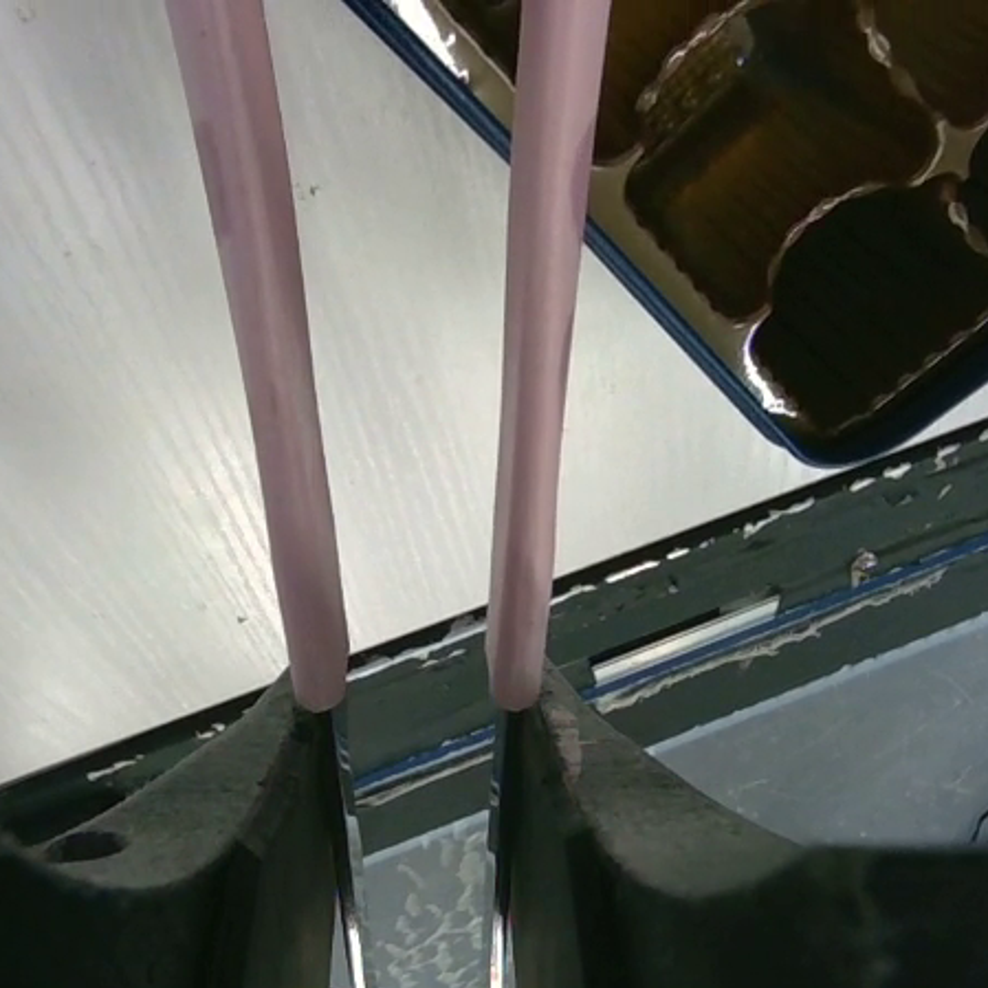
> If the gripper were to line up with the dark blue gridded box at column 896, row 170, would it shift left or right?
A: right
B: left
A: right
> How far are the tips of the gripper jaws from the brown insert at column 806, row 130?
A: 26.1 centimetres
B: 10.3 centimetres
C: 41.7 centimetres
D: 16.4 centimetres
B: 10.3 centimetres
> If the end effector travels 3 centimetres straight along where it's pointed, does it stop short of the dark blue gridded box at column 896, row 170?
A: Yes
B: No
A: Yes
